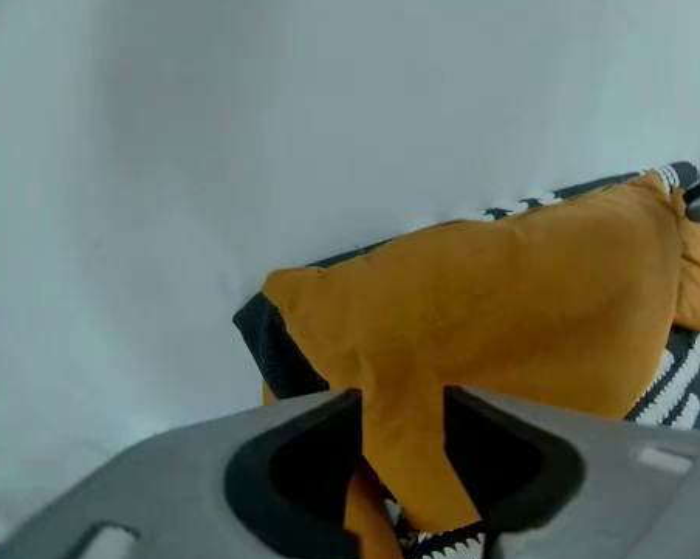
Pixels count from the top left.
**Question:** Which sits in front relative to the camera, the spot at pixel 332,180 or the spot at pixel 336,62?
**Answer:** the spot at pixel 336,62

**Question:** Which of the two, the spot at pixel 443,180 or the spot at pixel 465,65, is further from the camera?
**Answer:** the spot at pixel 443,180

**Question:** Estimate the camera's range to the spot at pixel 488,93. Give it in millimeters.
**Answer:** approx. 165 millimeters

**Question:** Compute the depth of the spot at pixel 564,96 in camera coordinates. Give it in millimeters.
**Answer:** approx. 164 millimeters

